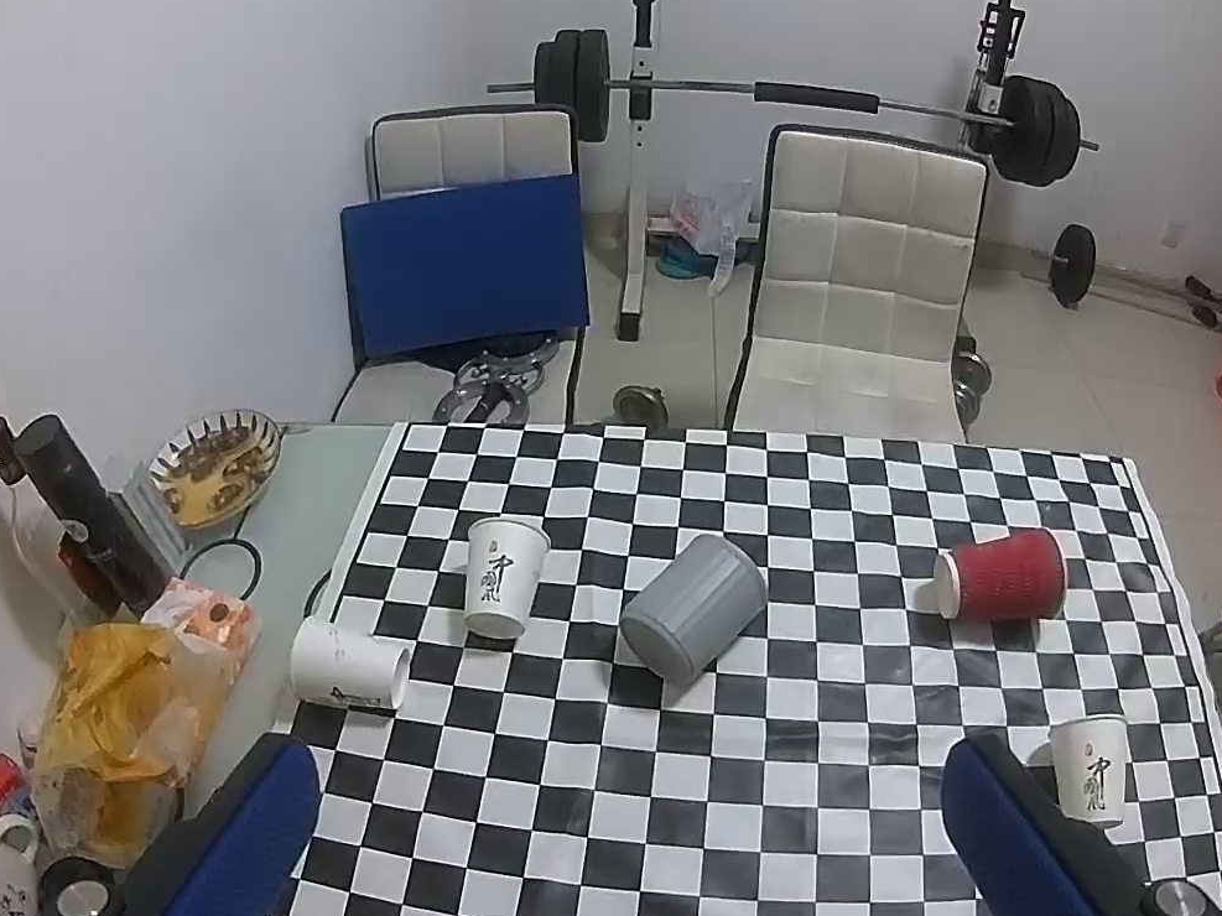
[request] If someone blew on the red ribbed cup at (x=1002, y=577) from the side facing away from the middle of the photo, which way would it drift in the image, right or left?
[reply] Left
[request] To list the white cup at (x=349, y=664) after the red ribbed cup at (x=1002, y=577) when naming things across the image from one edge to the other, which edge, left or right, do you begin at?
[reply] Right
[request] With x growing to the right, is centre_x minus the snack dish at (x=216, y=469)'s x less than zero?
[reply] No
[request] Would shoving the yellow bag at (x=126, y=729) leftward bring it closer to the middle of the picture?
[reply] No
